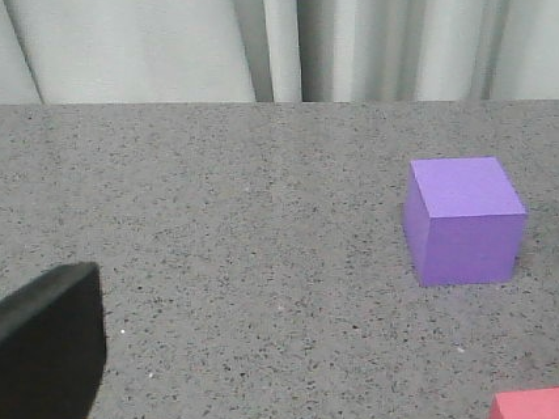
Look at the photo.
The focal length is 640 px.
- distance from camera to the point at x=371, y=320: 40.1cm
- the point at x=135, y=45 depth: 57.8cm
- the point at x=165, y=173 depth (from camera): 52.6cm
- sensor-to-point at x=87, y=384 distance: 9.5cm
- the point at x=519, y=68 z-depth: 61.4cm
